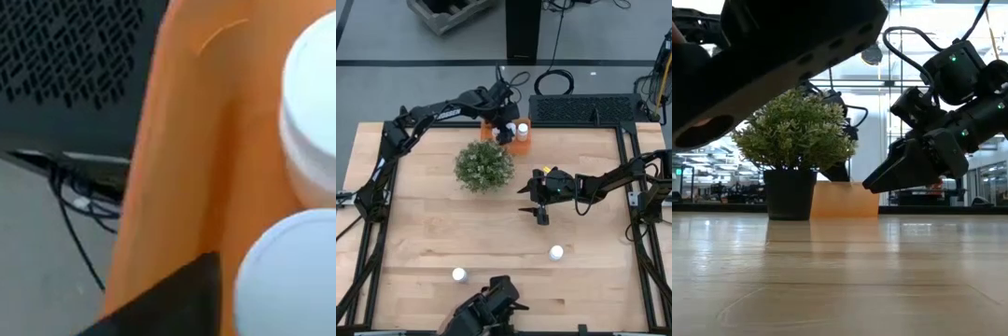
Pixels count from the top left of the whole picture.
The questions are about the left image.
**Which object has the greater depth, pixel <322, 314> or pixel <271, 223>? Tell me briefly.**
Probably pixel <271, 223>.

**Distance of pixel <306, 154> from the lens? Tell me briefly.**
I'd say 10.1 centimeters.

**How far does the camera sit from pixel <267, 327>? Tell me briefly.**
About 8.6 centimeters.

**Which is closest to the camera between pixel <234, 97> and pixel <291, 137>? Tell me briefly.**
Closer: pixel <291, 137>

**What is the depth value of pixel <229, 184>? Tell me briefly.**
It's 16.2 centimeters away.

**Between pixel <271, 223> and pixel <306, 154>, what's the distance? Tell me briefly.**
Around 6.0 centimeters, point to point.

